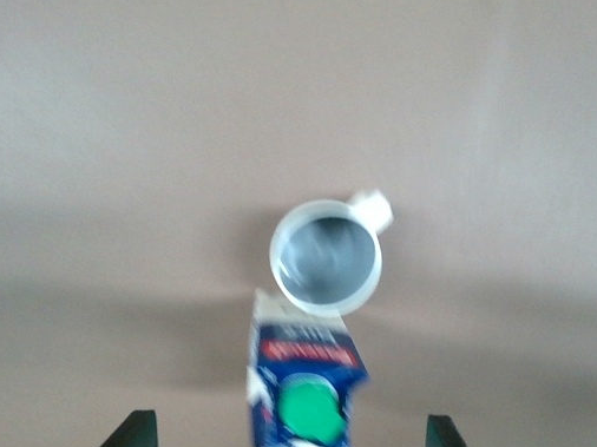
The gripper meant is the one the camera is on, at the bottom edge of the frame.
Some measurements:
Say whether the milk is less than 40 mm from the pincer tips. no
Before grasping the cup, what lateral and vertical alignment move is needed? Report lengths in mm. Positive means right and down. [15, -48]
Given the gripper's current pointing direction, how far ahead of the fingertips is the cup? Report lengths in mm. 275
